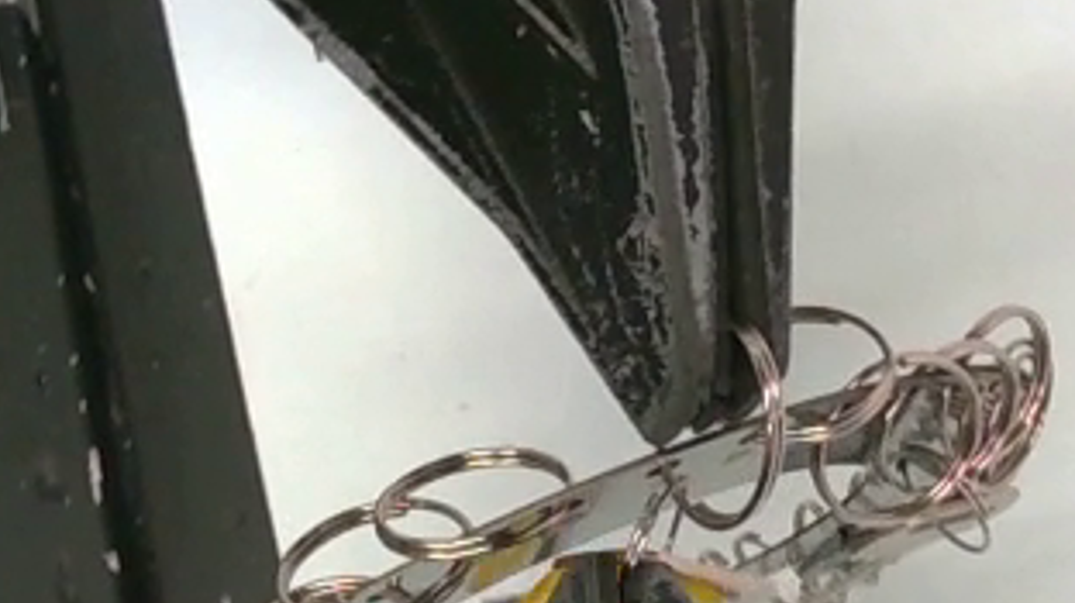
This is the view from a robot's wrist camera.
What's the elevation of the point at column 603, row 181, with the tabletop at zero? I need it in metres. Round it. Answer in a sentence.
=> Its height is 0.23 meters.
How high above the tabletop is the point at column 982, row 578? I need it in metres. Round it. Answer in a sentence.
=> It's 0.00 meters up.
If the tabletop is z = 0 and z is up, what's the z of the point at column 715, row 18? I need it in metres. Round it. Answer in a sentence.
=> Its height is 0.25 meters.
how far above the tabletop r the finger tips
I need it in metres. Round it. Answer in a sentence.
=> The tips are 0.21 meters up.
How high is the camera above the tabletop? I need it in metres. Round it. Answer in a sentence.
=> The camera is at 0.36 meters.
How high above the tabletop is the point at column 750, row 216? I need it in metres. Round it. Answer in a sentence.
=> It's 0.24 meters up.
